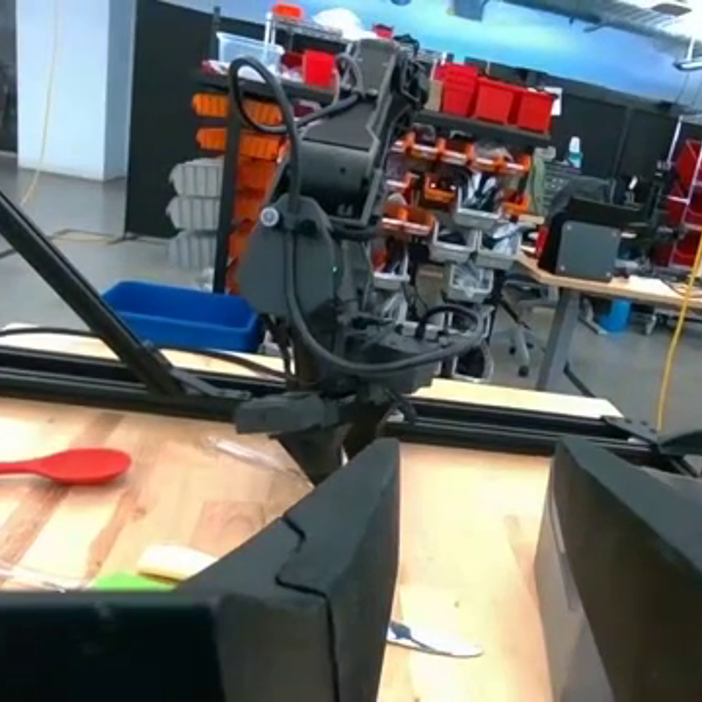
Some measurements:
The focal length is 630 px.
> what sideways move puts the gripper in line with the red spatula?
A) 25.6 cm to the left
B) 25.6 cm to the right
A) 25.6 cm to the left
> In the direction the gripper is pointing, how far off is the red spatula?
A) 109.8 cm
B) 57.9 cm
C) 208.0 cm
D) 30.6 cm
D) 30.6 cm
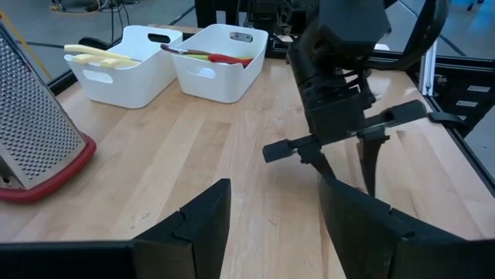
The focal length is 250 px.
> what sideways move puts the gripper in line with the grater?
A) 24.4 cm to the left
B) 24.4 cm to the right
A) 24.4 cm to the left
> In the direction the gripper is pointing, how far off is the grater?
A) 27.3 cm
B) 16.9 cm
B) 16.9 cm
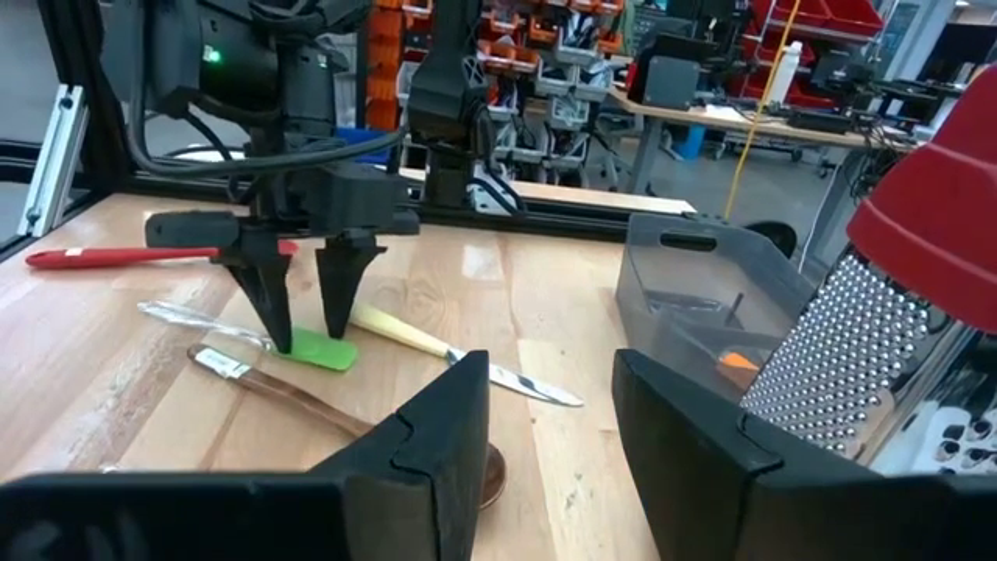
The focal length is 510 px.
> what sideways move puts the gripper in line with the slim green-tipped utensil near (323,351)?
A) 14.1 cm to the left
B) 14.1 cm to the right
A) 14.1 cm to the left
> In the direction the gripper is pointing, how far off is the slim green-tipped utensil near (323,351)?
A) 11.4 cm
B) 22.9 cm
B) 22.9 cm
